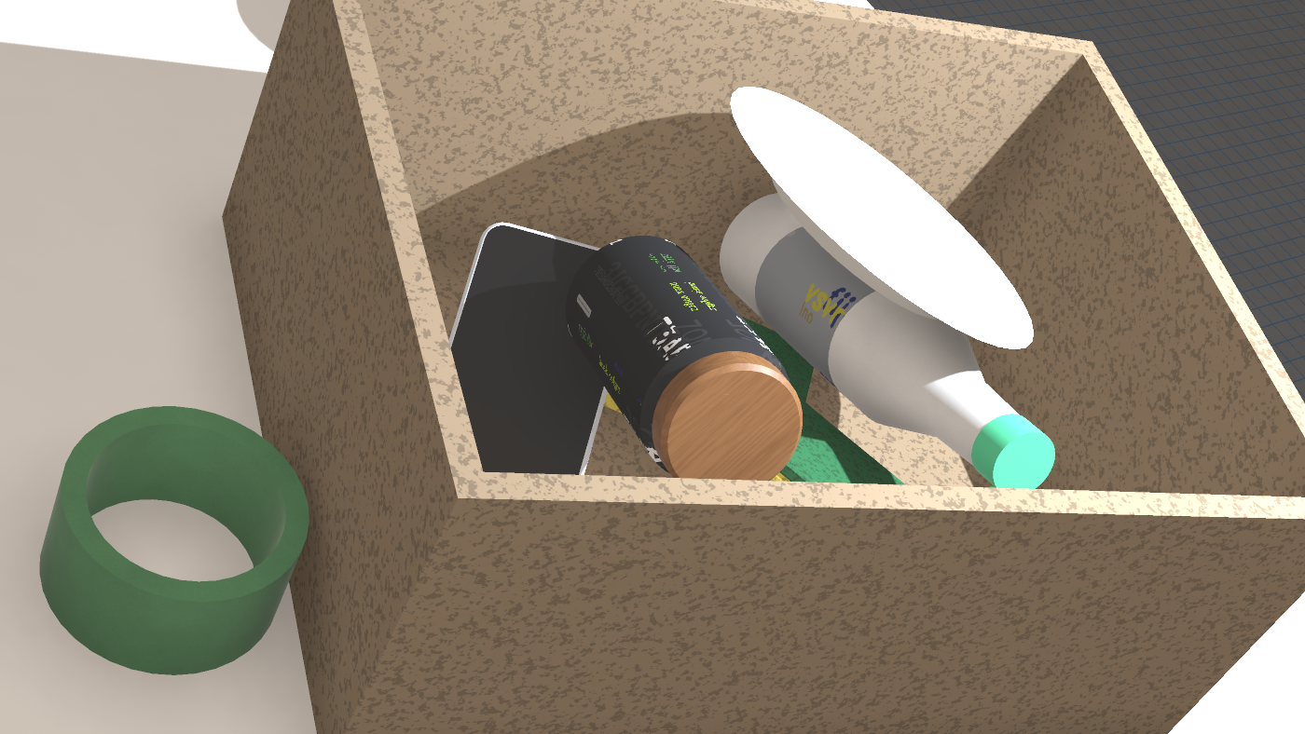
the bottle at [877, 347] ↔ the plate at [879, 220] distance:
7 centimeters
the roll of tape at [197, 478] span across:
9 centimeters
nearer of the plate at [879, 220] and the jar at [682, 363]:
the jar
